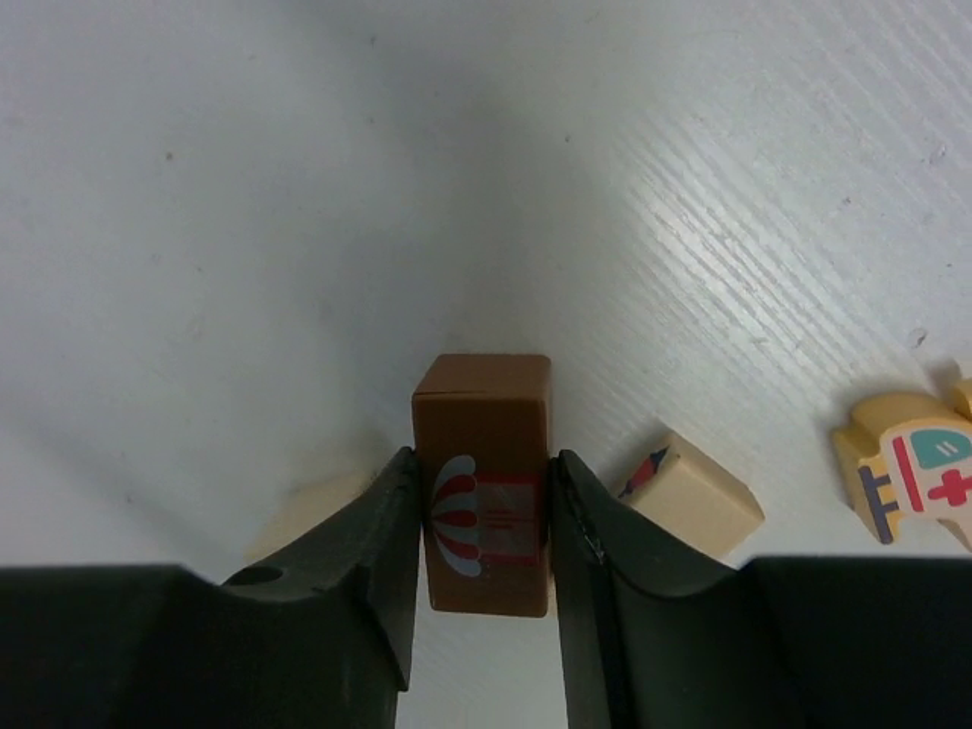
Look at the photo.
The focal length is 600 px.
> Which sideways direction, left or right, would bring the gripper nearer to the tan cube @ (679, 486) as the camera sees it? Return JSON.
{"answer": "right"}
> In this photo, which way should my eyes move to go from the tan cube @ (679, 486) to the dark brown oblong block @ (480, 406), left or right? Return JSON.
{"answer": "left"}
